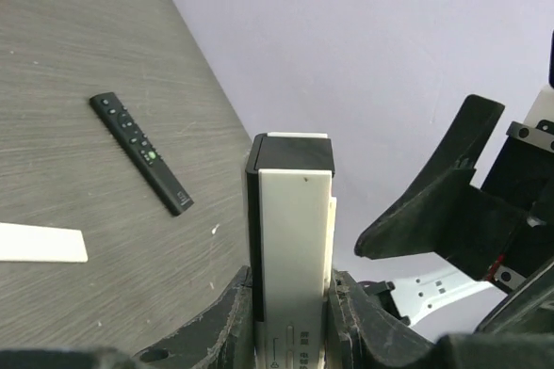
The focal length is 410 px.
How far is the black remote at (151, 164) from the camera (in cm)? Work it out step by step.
True span ≈ 15.2 cm
Edge pixels: (99, 94), (185, 210)
Apparent span = sqrt((185 - 99)^2 + (210 - 94)^2) = 144 px
Depth = focal length * true span / apparent span = 410 * 15.2 / 144 = 43.3 cm
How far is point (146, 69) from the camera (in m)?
0.56
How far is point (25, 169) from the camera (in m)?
0.32
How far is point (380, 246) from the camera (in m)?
0.22
